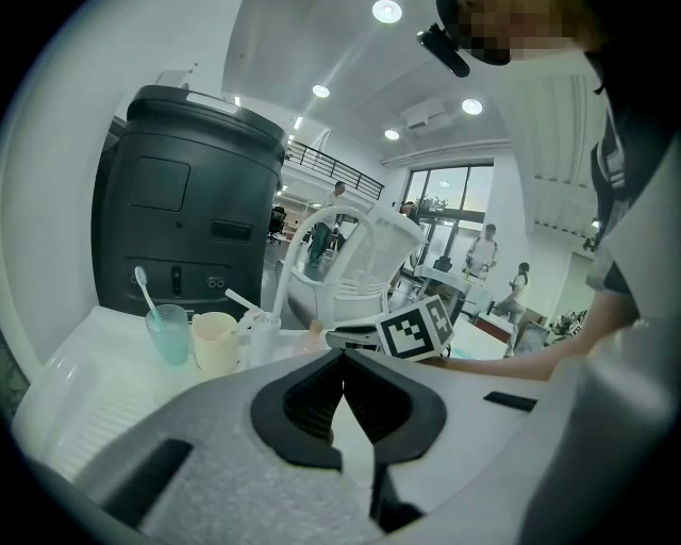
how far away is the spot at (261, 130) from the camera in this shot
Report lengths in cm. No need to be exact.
Around 31 centimeters.
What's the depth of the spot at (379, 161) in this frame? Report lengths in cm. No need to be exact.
It's roughly 550 centimeters from the lens.
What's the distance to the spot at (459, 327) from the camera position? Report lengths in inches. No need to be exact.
About 34 inches.
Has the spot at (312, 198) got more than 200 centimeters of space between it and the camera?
yes
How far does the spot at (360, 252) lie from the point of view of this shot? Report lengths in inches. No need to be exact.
Its depth is about 22 inches.
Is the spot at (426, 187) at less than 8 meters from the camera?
yes
